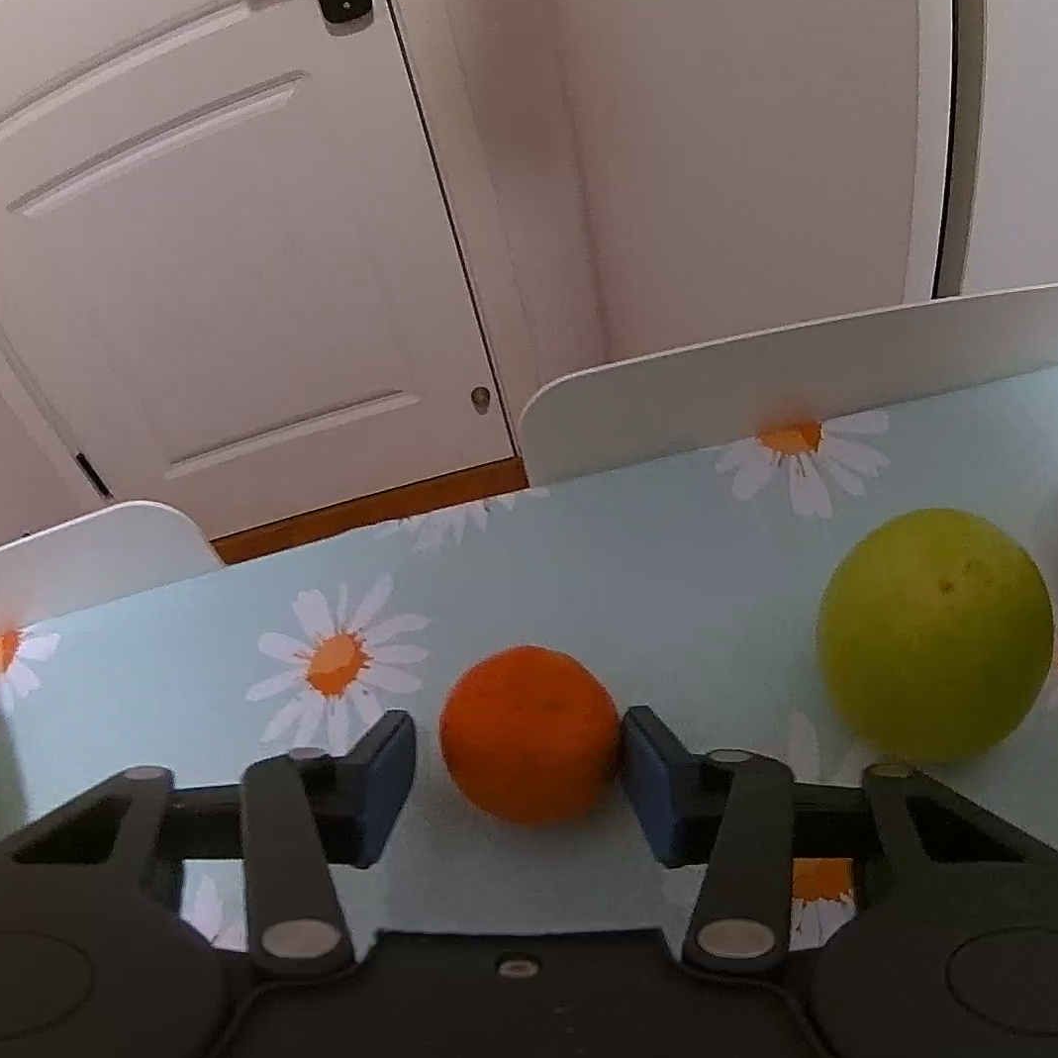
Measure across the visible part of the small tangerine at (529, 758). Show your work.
Physical size ≈ 3.9 cm
Edge pixels: (529, 645), (529, 826)
Size in the image = 826 - 645 = 181 px
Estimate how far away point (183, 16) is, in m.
0.70
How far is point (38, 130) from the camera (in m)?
0.75
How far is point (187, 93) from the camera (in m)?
0.79
